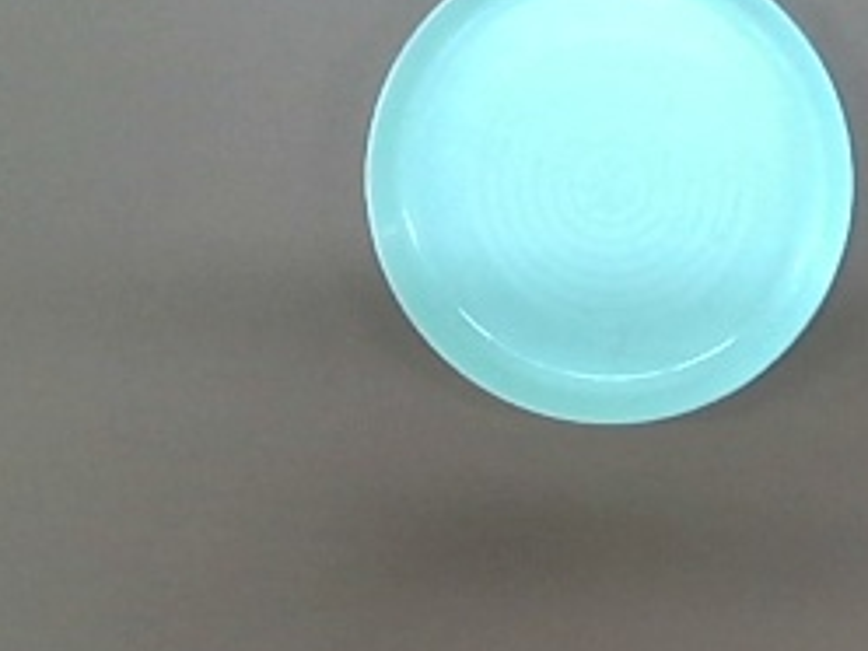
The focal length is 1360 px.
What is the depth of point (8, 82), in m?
0.519
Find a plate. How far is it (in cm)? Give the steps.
Pixel: (607, 180)
Endpoints: (365, 180), (852, 180)
Apparent size = 852 - 365 = 487 px
True size: about 18.5 cm
Distance = focal length * true size / apparent size = 1360 * 18.5 / 487 = 51.7 cm
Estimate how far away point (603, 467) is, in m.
0.553
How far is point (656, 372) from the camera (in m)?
0.542
